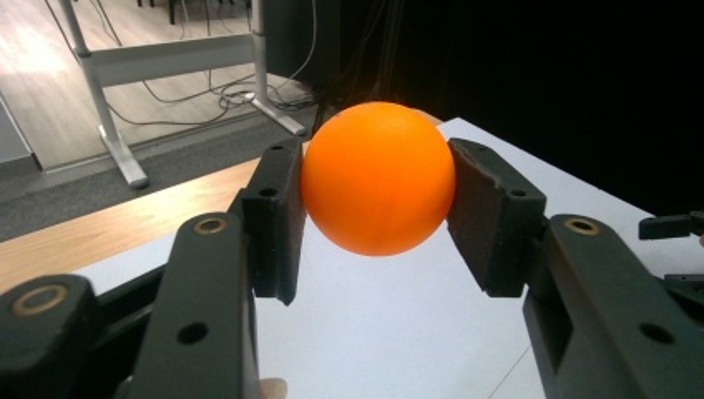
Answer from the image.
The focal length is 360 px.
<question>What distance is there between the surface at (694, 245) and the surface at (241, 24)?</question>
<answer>3.47 m</answer>
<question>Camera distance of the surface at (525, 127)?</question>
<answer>1.28 m</answer>
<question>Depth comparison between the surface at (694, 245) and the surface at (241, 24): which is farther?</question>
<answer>The surface at (241, 24)</answer>
